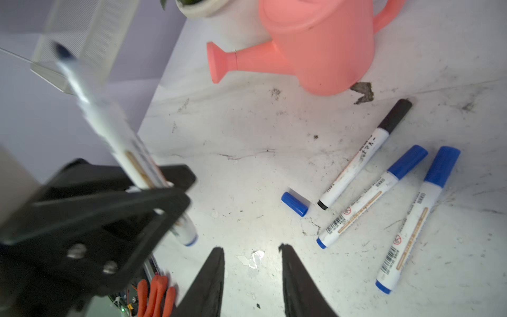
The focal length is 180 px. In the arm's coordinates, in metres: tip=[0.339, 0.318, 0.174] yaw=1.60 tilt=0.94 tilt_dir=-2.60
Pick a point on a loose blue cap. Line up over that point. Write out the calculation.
Loose blue cap: pixel (294, 204)
Where the gripper would land: (319, 232)
Gap right in the picture: about -0.023 m
Gap up in the picture: about 0.031 m
Picture right, in the arm's axes = (cos(yaw), sin(yaw)) = (cos(1.60), sin(1.60)) = (-0.029, 1.000)
Picture up, in the arm's axes = (-sin(yaw), cos(yaw)) = (-1.000, -0.029)
Move = gap right * picture right + gap up * picture up = -0.023 * (-0.029, 1.000) + 0.031 * (-1.000, -0.029) = (-0.030, -0.024) m
New position = tip + move = (0.339, 0.318) + (-0.030, -0.024) = (0.309, 0.294) m
Distance to move = sqrt((-0.030)^2 + (-0.024)^2) = 0.038 m
Already lined up (within 0.02 m)? 0.038 >= 0.02, so no
